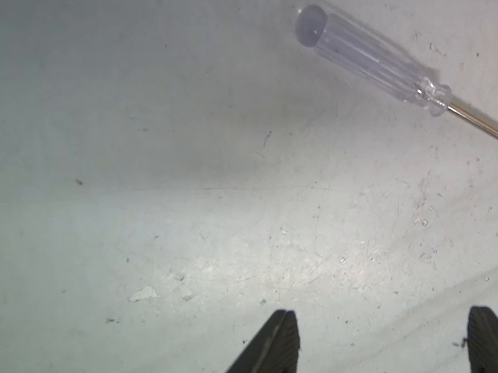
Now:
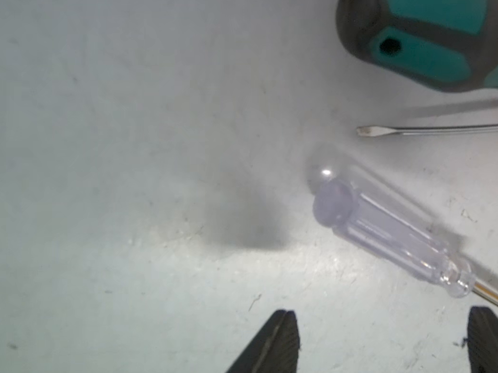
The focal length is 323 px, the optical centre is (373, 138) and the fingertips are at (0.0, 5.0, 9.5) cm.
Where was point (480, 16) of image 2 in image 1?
out of view
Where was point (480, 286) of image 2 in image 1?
[461, 110]
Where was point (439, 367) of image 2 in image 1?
[448, 208]
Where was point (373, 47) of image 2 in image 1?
out of view
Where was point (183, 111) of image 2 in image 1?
out of view
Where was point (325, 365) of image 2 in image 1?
[341, 204]
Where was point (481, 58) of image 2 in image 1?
out of view
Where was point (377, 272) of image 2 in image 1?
[367, 107]
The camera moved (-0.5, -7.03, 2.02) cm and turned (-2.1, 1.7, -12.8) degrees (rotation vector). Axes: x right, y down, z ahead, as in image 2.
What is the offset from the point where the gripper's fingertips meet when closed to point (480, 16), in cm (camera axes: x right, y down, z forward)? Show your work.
In image 1: out of view, so can't triangulate
Estimated depth ≈ 8.0 cm
Right of the camera ≈ 2.6 cm
Down from the camera ≈ -2.8 cm
Offset = (right, down, depth) − fingertips = (2.6, -2.8, 8.0) − (0.0, 5.0, 9.5) = (2.6, -7.8, -1.5) cm
Between the fingers? no
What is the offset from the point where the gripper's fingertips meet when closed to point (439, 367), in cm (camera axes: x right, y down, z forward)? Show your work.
In image 1: (448, 208)
Lens distortion: small
With the camera's turn undone = (448, 208) rotated by (2.1, -1.7, 12.8) degrees = (422, 209)
Disparity in y = 209 − 367 = -158 px
Pixels from centre = 209 − 138 = 71 px
Depth = (focal length × move down − pixels from centre × move ahead) ÷ disparity = (323 × (-7.03) − 71 × 2.02) ÷ (-158) = (-2270.69 − 143.42) ÷ (-158) = -2414.11 ÷ (-158) = 15.3 cm
Right of the camera ≈ 3.1 cm
Down from the camera ≈ 10.2 cm
Offset = (right, down, depth) − fingertips = (3.1, 10.2, 15.3) − (0.0, 5.0, 9.5) = (3.1, 5.2, 5.8) cm
Between the fingers? no
